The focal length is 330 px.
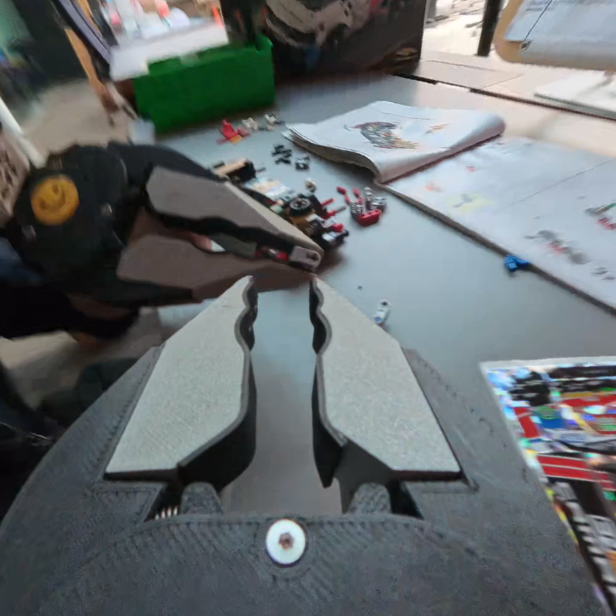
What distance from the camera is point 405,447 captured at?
0.069m

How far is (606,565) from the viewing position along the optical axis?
146mm

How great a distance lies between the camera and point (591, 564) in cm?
14.6

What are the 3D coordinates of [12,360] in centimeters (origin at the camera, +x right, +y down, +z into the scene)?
(-122.4, 21.6, 126.8)

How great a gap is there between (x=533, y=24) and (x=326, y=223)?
1.380 feet

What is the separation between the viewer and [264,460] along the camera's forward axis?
7.52 inches

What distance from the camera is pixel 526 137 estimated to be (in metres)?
0.449

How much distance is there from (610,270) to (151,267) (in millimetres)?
315

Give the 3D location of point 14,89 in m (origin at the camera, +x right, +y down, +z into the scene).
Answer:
(-4.135, -3.062, 4.373)

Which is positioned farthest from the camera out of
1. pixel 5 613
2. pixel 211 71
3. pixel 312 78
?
pixel 312 78

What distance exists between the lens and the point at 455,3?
475.8 centimetres

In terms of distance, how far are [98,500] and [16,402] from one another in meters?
0.297

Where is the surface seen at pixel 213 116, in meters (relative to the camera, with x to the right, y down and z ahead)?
(-0.210, -0.414, 0.709)

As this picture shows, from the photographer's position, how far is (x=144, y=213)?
0.597 ft

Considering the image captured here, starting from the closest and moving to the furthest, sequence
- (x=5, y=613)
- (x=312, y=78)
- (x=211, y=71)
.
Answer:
(x=5, y=613)
(x=211, y=71)
(x=312, y=78)

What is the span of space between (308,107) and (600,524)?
73.6cm

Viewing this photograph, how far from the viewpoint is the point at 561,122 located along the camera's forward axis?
1.525 ft

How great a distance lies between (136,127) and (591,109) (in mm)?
841

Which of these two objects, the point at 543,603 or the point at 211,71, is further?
the point at 211,71

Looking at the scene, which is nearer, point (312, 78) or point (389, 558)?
point (389, 558)

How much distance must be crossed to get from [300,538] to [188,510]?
20 millimetres

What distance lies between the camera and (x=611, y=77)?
0.540m

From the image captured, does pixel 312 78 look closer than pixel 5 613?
No
